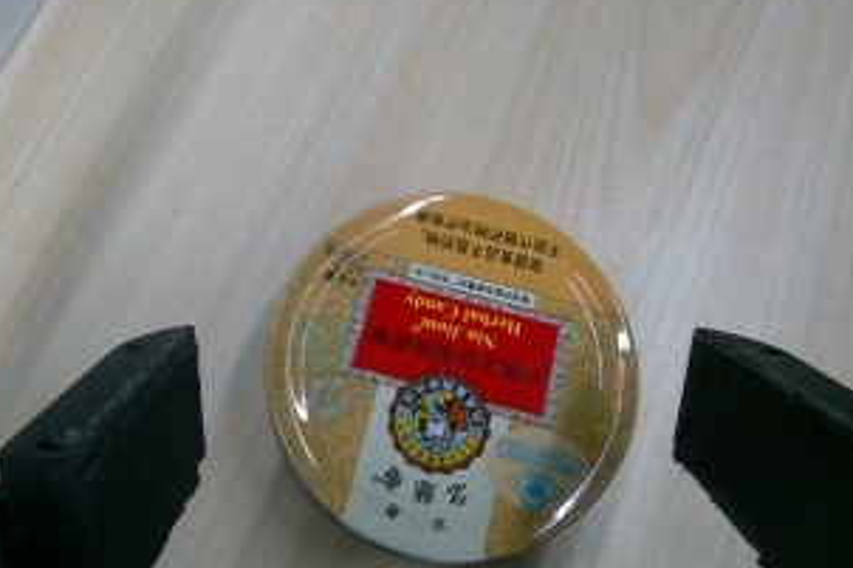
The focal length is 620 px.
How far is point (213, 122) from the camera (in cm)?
15.3
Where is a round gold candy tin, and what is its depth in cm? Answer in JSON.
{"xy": [450, 371], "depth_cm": 11.5}
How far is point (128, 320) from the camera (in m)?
0.139
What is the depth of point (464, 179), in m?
0.152
